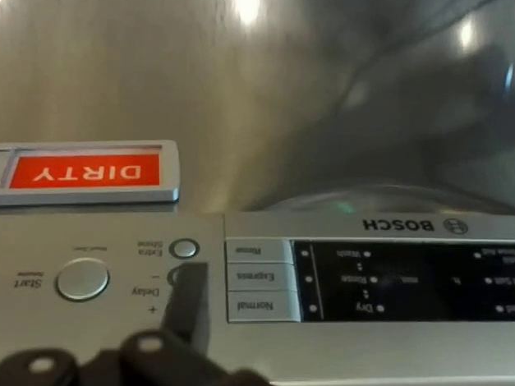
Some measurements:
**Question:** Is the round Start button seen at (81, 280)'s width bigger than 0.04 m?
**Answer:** no

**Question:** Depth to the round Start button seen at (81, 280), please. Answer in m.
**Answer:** 0.243 m

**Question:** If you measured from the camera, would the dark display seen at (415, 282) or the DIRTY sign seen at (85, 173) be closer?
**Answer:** the dark display

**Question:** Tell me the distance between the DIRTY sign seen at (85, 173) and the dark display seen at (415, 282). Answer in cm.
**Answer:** 17.2 cm

